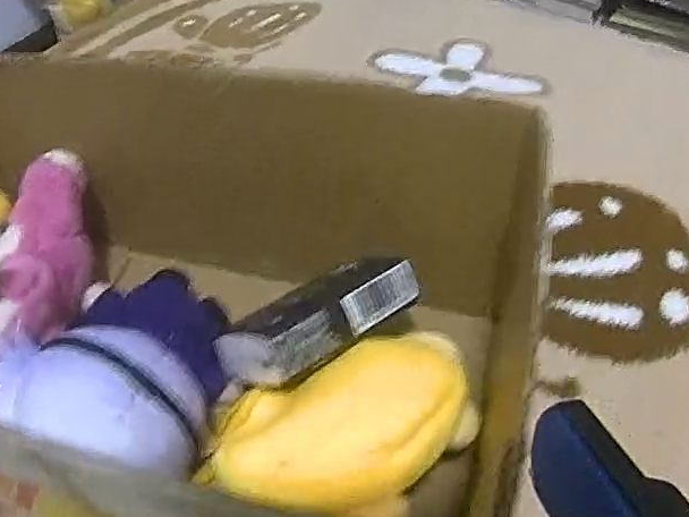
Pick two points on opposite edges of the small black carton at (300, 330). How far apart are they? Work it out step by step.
Actual size: about 8.0 cm
Endpoints: (224, 374), (413, 268)
Apparent size = sqrt((413 - 224)^2 + (374 - 268)^2) = 217 px
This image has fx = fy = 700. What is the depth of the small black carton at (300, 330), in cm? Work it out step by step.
Distance from the camera = focal length * actual size / apparent size = 700 * 8.0 / 217 = 25.8 cm
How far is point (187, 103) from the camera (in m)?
0.259
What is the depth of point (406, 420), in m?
0.195
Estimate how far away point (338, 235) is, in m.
0.280
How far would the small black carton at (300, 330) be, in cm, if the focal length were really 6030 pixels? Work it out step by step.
Distance from the camera = focal length * actual size / apparent size = 6030 * 8.0 / 217 = 222.3 cm
